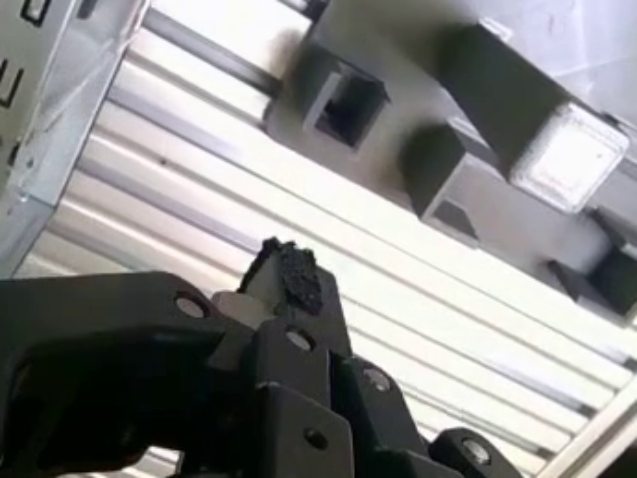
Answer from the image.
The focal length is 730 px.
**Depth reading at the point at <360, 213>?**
roughly 38.3 cm

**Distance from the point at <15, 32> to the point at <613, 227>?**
roughly 29.3 cm

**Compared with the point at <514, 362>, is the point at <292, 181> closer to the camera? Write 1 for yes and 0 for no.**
1

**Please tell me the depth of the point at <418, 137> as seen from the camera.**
roughly 36.3 cm

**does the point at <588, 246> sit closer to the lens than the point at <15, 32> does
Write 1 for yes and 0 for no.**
0

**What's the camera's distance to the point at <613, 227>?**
roughly 36.7 cm

